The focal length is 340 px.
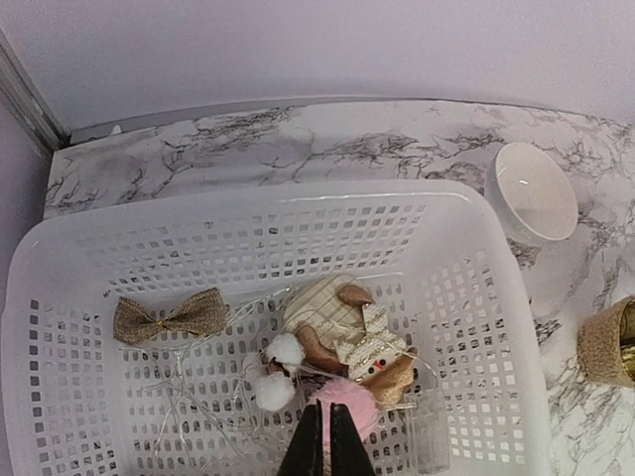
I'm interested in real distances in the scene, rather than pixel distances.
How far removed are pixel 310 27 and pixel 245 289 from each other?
0.870 ft

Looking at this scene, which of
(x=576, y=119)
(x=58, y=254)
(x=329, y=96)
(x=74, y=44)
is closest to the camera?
(x=58, y=254)

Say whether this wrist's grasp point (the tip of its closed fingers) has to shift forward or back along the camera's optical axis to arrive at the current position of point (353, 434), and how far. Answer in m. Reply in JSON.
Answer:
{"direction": "back", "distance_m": 0.019}

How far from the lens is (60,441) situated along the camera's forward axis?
161 millimetres

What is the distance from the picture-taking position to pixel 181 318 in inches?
10.06

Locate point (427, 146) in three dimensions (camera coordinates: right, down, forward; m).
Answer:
(0.122, -0.116, 0.372)

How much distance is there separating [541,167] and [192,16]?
1.318 feet

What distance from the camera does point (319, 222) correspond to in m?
0.229

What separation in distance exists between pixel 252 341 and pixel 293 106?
260 millimetres

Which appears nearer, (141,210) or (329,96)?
(141,210)

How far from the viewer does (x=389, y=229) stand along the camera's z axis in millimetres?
252

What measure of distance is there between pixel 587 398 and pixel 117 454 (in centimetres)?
50.0

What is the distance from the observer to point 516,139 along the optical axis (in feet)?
1.339

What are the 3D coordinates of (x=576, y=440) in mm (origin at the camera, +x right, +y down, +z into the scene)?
(297, 230, 268)

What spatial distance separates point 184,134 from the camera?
1.086 feet

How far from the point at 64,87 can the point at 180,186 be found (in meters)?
0.195

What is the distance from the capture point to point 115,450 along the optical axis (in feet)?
0.683

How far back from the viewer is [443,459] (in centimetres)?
25.1

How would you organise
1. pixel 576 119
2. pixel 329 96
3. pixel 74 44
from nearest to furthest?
pixel 74 44
pixel 329 96
pixel 576 119

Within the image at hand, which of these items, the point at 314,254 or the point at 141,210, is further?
the point at 314,254

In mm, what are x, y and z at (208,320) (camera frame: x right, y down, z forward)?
(-93, 62, 257)

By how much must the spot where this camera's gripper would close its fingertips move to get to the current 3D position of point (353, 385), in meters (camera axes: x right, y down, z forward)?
(0.022, 0.053, 0.144)

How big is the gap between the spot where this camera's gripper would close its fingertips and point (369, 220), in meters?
0.164

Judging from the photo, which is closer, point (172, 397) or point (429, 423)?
point (172, 397)

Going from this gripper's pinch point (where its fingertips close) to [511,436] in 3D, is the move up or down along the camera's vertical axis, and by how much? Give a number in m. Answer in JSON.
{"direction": "down", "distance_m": 0.083}

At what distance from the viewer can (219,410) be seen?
243 millimetres

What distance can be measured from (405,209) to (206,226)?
136mm
